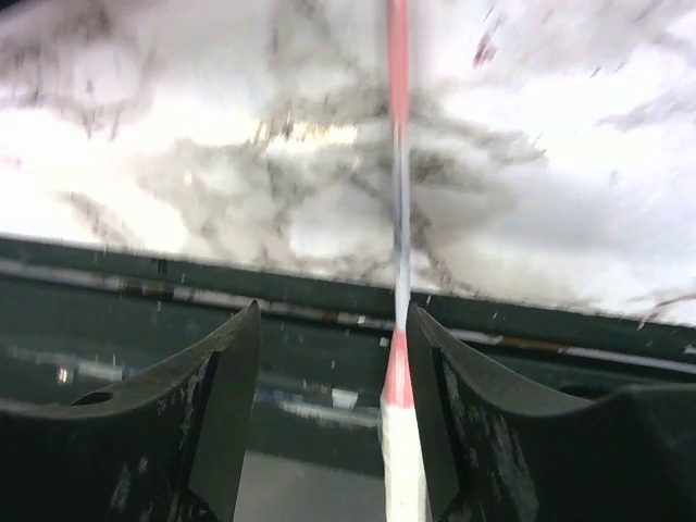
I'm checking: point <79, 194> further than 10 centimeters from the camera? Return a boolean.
true
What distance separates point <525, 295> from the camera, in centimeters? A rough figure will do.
The camera is separated from point <525, 295> by 20 centimeters.
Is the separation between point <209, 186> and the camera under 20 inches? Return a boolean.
true
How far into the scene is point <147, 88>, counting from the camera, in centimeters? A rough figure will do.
Looking through the camera, point <147, 88> is about 19 centimeters away.
